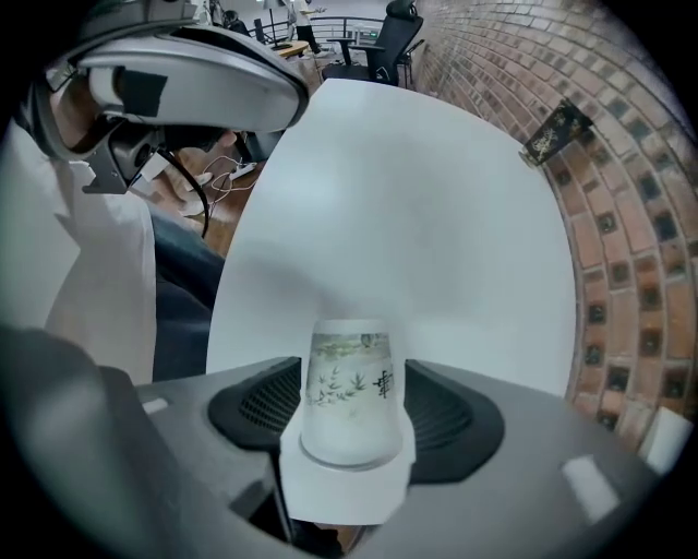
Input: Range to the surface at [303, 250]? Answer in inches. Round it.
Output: About 6 inches.
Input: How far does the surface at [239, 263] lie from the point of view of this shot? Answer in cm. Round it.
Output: About 16 centimeters.
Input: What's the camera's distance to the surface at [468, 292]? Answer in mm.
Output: About 163 millimeters.
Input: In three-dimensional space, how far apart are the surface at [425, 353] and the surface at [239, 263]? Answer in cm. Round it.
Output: About 22 centimeters.
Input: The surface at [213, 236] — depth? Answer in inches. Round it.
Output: About 39 inches.
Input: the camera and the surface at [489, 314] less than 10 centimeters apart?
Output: No.
